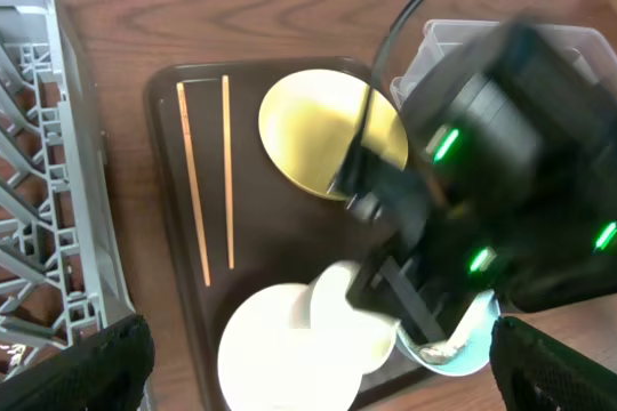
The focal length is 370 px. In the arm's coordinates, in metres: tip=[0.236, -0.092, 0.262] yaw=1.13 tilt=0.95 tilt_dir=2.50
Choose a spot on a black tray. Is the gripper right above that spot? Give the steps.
Black tray: at (297, 230)
Going straight down, the gripper lands at: (240, 373)
Gap right in the image ≈ 0.050 m
Gap up in the image ≈ 0.143 m
Image right, in the arm's axes = (cos(yaw), sin(yaw)) = (cos(1.13), sin(1.13)) = (0.427, 0.904)
Image up, in the arm's axes = (-sin(yaw), cos(yaw)) = (-0.904, 0.427)
Move = gap right · image right + gap up · image up = 0.050 · (0.427, 0.904) + 0.143 · (-0.904, 0.427) = (-0.108, 0.106) m
New position = tip + move = (0.236, -0.092) + (-0.108, 0.106) = (0.128, 0.014) m
Length of the move = √((-0.108)² + 0.106²) = 0.151 m
Lined up (within 0.02 m)? 0.151 ≥ 0.02, so no
